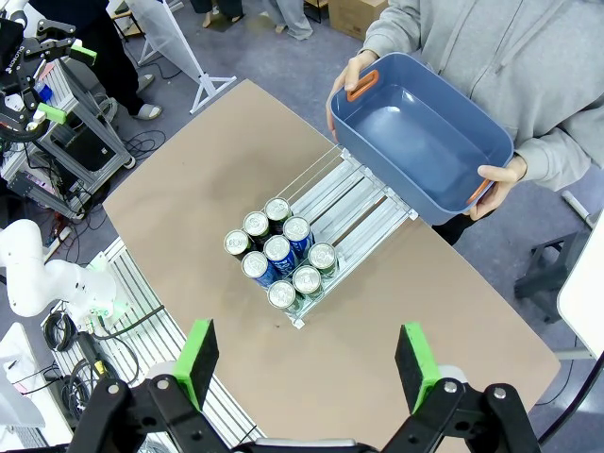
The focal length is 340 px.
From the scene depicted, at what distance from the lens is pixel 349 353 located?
695 mm

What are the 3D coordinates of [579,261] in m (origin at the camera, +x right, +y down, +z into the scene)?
(0.730, 0.070, 0.673)

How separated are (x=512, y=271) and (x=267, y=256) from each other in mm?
1503

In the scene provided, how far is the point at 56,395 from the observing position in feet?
2.765

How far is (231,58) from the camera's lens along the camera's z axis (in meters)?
2.205

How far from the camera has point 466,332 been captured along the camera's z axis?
2.199 ft

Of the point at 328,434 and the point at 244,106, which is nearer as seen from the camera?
the point at 328,434

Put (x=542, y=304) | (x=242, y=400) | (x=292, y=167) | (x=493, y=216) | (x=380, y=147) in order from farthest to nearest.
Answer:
(x=493, y=216), (x=542, y=304), (x=292, y=167), (x=242, y=400), (x=380, y=147)

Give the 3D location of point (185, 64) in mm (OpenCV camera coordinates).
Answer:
(-772, -1137, 1981)

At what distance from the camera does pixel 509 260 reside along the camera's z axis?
5.159 ft

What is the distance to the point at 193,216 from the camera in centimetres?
85.0

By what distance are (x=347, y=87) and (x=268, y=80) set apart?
174.1 centimetres

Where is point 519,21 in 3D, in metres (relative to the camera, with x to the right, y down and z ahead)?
(0.336, -0.330, 0.368)

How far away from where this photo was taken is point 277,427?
66.3 cm

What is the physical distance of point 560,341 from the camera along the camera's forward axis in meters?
1.395

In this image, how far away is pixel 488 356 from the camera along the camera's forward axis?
2.118ft

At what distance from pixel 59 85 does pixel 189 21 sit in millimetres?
1577

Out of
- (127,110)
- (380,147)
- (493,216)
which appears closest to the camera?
(380,147)

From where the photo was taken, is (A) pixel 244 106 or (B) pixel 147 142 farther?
(B) pixel 147 142

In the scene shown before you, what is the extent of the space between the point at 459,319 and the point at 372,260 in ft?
0.790

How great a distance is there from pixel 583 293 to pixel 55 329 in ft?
5.339

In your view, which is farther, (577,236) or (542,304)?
(542,304)

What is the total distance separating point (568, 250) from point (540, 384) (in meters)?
0.838
